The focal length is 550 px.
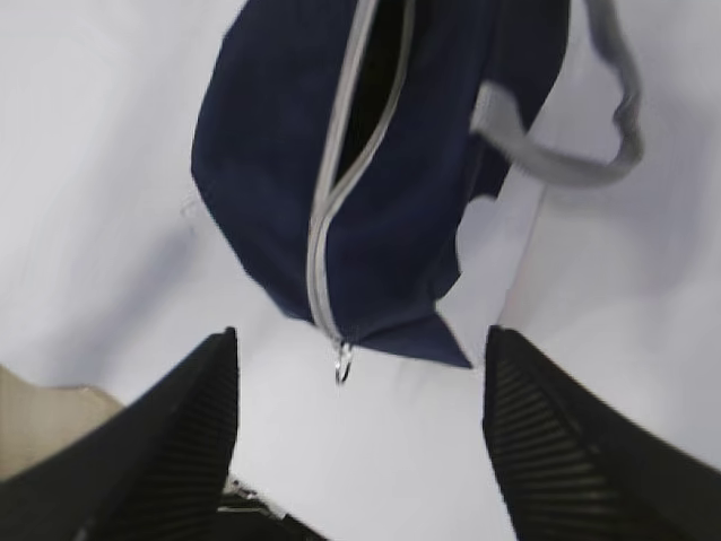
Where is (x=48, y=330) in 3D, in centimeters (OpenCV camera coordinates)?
(-24.7, 4.7, 44.6)

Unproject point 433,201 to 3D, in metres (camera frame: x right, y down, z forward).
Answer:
(0.027, -0.026, 0.206)

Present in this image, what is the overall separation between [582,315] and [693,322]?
6.3 centimetres

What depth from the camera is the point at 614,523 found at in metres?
0.064

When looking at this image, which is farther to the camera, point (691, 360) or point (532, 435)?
point (691, 360)

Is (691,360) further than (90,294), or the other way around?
(90,294)

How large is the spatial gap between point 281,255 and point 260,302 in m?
0.172

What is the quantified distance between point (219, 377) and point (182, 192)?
0.378 m

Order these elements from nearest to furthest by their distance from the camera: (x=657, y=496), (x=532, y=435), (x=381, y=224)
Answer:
(x=657, y=496) → (x=532, y=435) → (x=381, y=224)

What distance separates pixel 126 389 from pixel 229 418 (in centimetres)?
34.0

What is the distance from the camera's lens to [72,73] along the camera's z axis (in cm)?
52.8

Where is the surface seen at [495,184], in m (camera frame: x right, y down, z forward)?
(0.067, -0.043, 0.274)

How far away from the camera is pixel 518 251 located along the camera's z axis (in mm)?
382

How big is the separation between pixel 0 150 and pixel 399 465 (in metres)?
0.461

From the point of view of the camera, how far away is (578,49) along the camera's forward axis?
0.424 meters

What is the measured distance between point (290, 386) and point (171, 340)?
0.332 ft

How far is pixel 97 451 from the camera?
0.076 m

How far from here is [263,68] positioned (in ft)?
0.719

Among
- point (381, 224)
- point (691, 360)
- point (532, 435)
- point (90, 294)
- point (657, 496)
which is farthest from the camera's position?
point (90, 294)

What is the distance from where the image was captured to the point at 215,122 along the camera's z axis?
8.74 inches

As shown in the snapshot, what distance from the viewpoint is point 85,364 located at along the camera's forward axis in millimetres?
429

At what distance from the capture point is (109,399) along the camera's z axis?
415 millimetres

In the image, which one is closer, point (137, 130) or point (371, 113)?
point (371, 113)
